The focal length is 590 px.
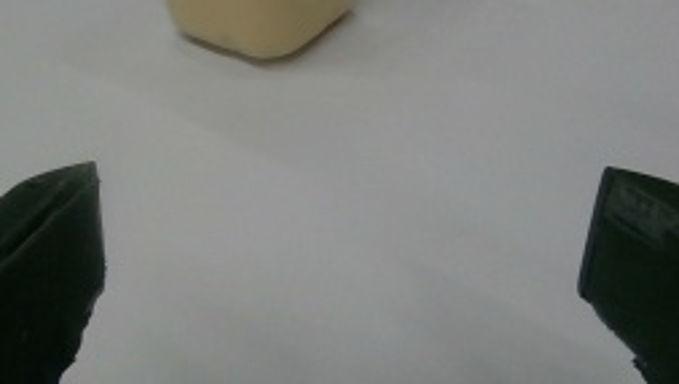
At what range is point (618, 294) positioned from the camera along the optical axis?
9.1 cm

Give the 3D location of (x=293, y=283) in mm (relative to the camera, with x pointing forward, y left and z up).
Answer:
(198, 16, -31)

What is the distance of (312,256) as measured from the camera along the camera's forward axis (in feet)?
0.677

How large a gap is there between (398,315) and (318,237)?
41 mm

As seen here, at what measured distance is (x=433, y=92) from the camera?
0.890 feet

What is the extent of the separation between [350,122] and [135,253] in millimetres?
108

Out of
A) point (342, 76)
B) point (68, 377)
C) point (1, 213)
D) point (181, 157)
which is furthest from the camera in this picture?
point (342, 76)

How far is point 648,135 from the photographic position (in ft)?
0.813

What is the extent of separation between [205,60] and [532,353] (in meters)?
0.206

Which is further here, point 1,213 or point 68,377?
point 68,377

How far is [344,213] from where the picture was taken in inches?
8.67

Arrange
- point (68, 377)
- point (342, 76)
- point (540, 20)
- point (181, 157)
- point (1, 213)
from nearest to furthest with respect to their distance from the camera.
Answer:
point (1, 213) → point (68, 377) → point (181, 157) → point (342, 76) → point (540, 20)

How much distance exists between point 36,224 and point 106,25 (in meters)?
0.288

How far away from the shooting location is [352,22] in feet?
1.043

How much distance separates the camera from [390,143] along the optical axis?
0.811 feet

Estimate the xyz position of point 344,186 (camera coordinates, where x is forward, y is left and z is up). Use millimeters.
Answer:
(230, -2, 2)

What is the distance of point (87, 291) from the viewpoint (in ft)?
0.272

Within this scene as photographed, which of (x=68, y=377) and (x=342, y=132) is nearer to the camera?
(x=68, y=377)

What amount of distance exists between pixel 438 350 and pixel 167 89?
178 millimetres

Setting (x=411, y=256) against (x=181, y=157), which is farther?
(x=181, y=157)

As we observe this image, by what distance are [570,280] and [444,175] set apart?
0.060m

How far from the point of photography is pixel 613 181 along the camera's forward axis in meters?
0.090

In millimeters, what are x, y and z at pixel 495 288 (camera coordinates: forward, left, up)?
(197, -50, -31)
